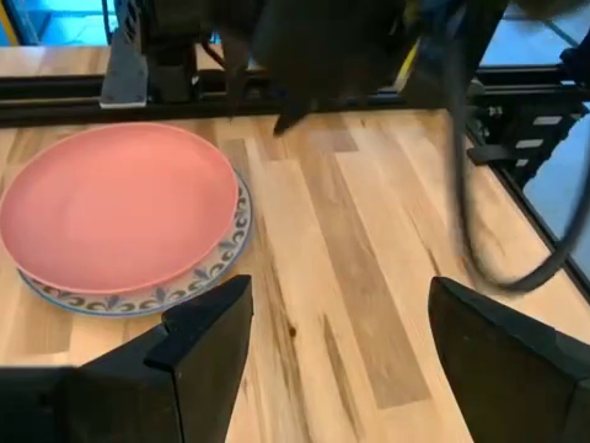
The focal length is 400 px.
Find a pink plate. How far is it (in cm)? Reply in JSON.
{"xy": [118, 207], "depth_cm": 39.1}
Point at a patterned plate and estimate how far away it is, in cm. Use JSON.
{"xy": [145, 302], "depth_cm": 31.2}
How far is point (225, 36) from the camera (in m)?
0.207
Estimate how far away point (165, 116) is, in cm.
47.9
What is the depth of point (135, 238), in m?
0.371
